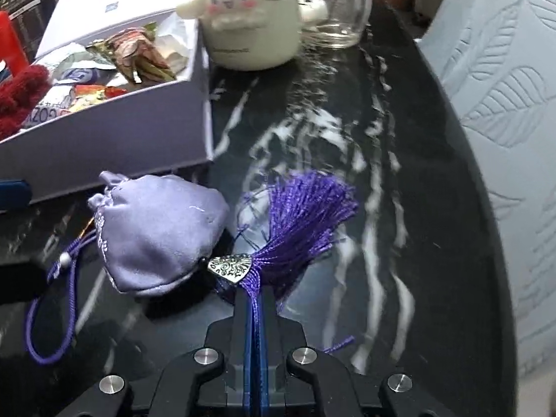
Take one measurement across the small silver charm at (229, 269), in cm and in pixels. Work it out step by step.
True size ~ 1.6 cm
Endpoints: (211, 272), (250, 267)
Apparent size = sqrt((250 - 211)**2 + (272 - 267)**2) = 39 px
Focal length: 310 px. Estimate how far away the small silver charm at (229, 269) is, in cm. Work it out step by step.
Distance from the camera = focal length * true size / apparent size = 310 * 1.6 / 39 = 12.7 cm
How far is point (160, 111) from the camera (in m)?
0.16
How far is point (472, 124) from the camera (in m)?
0.28
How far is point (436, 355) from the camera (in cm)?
10.3
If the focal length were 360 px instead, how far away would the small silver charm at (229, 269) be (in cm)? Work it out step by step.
Distance from the camera = focal length * true size / apparent size = 360 * 1.6 / 39 = 14.8 cm
